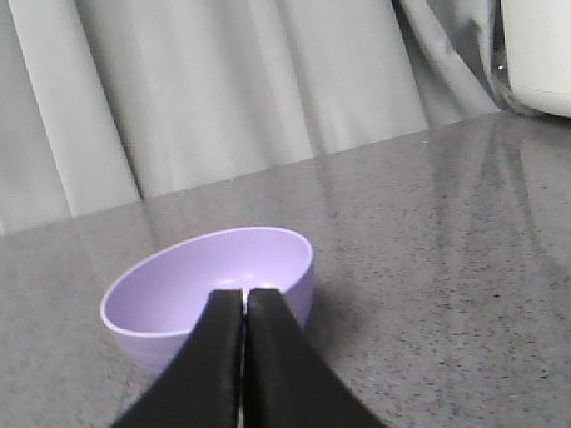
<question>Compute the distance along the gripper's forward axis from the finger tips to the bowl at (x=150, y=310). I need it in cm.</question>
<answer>Something like 25 cm.</answer>
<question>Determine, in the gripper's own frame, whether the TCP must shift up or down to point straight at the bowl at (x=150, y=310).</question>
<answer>Go down.</answer>
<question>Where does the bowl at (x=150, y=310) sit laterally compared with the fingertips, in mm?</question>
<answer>Maybe 59 mm to the left.</answer>
